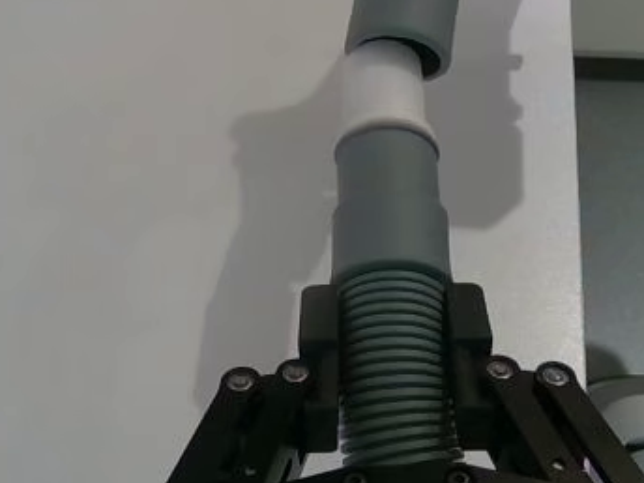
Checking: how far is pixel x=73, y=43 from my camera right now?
about 41.0 centimetres
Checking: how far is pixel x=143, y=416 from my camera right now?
about 29.2 centimetres
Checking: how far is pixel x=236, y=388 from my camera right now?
about 15.8 centimetres
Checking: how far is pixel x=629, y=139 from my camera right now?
about 149.9 centimetres
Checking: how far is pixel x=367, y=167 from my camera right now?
about 18.5 centimetres
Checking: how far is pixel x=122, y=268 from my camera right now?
about 33.0 centimetres
